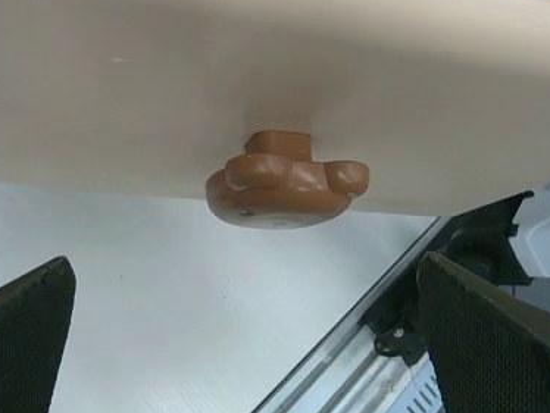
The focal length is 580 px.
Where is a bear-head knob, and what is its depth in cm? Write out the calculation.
Position in the image: (284, 185)
Edge pixels: (208, 180), (368, 180)
Size in pixels = 368 - 208 = 160 px
True size ≈ 5.7 cm
Depth = focal length × true size / size in pixels = 580 × 5.7 / 160 = 20.7 cm
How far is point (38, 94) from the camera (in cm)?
17.1
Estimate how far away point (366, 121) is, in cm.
19.3
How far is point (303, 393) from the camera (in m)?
0.533
